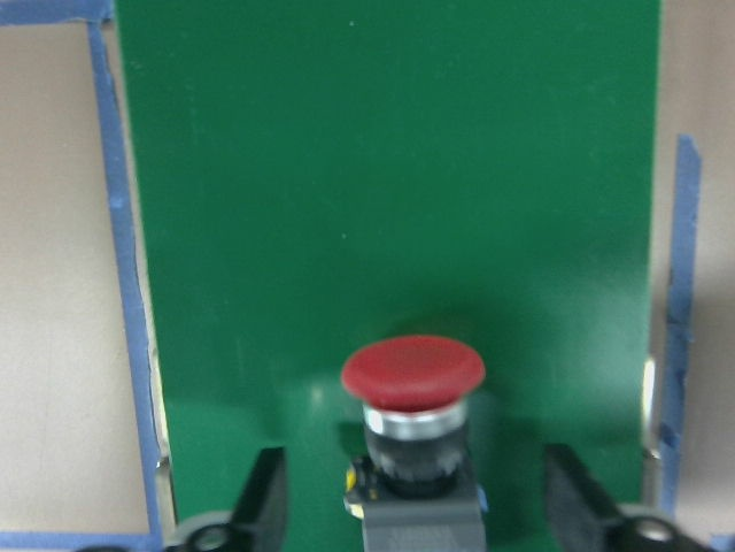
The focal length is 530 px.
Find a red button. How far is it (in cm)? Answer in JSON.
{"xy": [411, 373], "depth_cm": 14.2}
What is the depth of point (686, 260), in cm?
22.2
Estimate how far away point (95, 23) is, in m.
0.220
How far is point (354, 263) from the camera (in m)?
0.159
